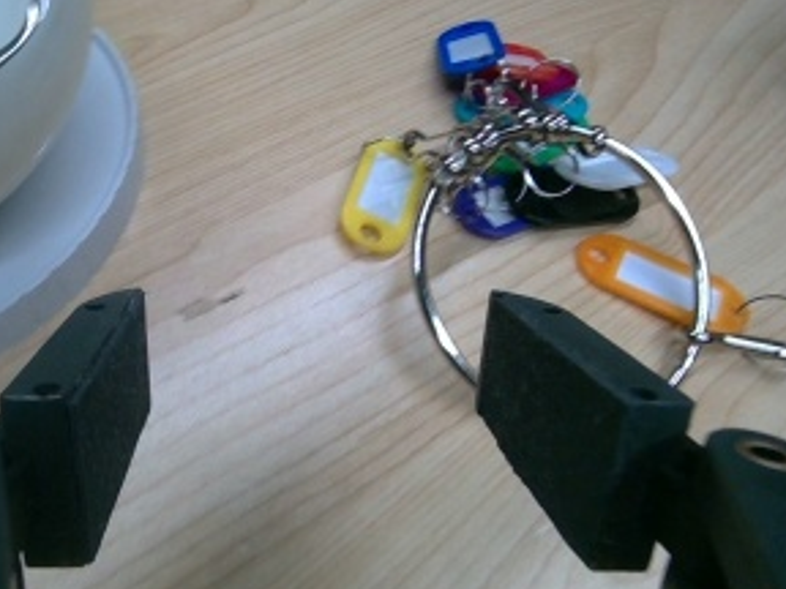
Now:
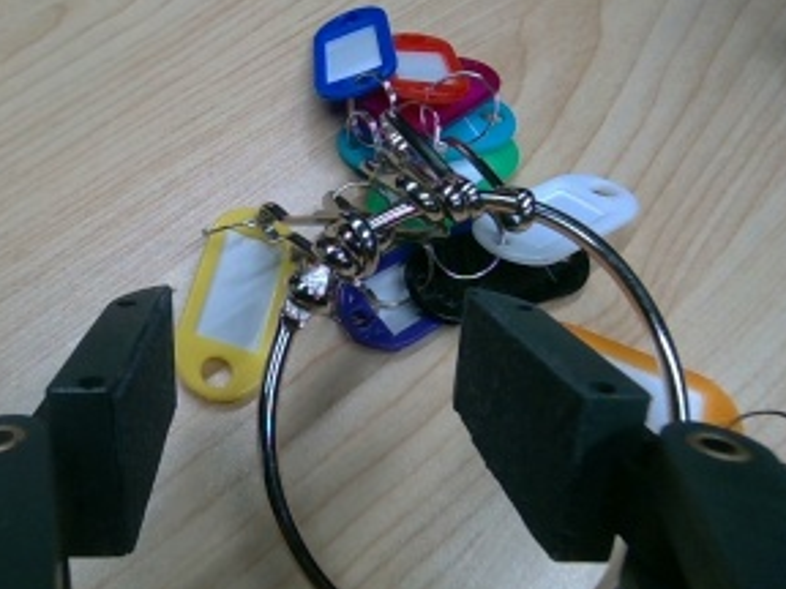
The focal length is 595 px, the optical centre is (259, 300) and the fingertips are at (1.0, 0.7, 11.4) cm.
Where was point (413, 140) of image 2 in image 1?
[520, 93]
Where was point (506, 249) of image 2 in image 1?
[580, 177]
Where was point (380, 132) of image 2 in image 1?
[493, 93]
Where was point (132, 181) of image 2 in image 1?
[305, 115]
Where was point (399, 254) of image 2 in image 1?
[500, 180]
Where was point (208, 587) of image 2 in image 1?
[364, 360]
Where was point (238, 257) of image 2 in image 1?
[384, 168]
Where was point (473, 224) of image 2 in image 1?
[554, 163]
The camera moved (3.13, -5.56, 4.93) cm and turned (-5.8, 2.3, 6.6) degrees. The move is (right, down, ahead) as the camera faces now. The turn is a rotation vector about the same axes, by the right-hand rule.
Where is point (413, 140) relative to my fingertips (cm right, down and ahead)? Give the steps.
Same point in image 1: (520, 93)
Lens distortion: small
Corrected for the turn = (520, 93) rotated by (5.8, -2.3, -6.6) degrees = (473, -2)
Disparity in y = -2 − 140 = -142 px
Pixels from centre = -2 − 300 = -302 px
Depth = (focal length × move down − pixels from centre × move ahead) / disparity = (595 × (-5.56) − (-302) × 4.93) / (-142) = (-3308.2 − (-1488.86)) / (-142) = -1819.34 / (-142) = 12.8 cm
Right of the camera = (x − centre x) × depth / focal length = (413 − 259) × 12.8 / 595 = 3.3 cm
Down from the camera = (y − centre y) × depth / focal length = (140 − 300) × 12.8 / 595 = -3.4 cm
Offset = (right, down, depth) − fingertips = (3.3, -3.4, 12.8) − (1.0, 0.7, 11.4) = (2.3, -4.1, 1.4) cm
Between the fingers? no
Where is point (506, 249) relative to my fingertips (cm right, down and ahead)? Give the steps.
Same point in image 1: (580, 177)
Lens distortion: small
Corrected for the turn = (580, 177) rotated by (5.8, -2.3, -6.6) degrees = (539, 80)
Disparity in y = 80 − 249 = -169 px
Pixels from centre = 80 − 300 = -220 px
Depth = (focal length × move down − pixels from centre × move ahead) / disparity = (595 × (-5.56) − (-220) × 4.93) / (-169) = (-3308.2 − (-1084.6)) / (-169) = -2223.6 / (-169) = 13.2 cm
Right of the camera = (x − centre x) × depth / focal length = (506 − 259) × 13.2 / 595 = 5.5 cm
Down from the camera = (y − centre y) × depth / focal length = (249 − 300) × 13.2 / 595 = -1.1 cm
Offset = (right, down, depth) − fingertips = (5.5, -1.1, 13.2) − (1.0, 0.7, 11.4) = (4.5, -1.8, 1.8) cm
Between the fingers? no
